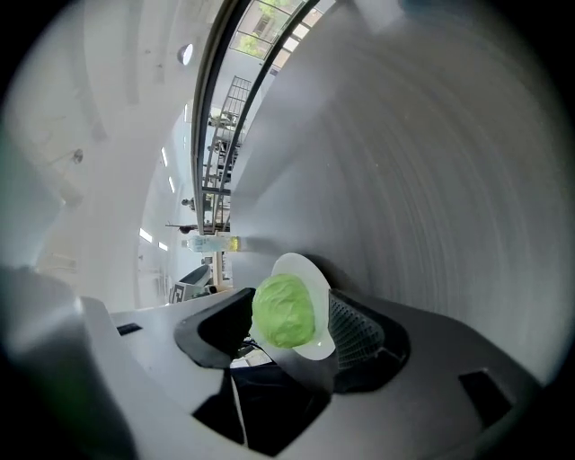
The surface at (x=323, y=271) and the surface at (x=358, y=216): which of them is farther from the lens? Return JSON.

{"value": "surface at (x=323, y=271)"}

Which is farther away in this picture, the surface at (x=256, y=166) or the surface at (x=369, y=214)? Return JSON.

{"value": "surface at (x=256, y=166)"}

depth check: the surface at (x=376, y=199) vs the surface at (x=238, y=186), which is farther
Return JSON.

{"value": "surface at (x=238, y=186)"}

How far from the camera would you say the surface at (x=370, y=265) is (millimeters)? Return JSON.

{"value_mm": 101}

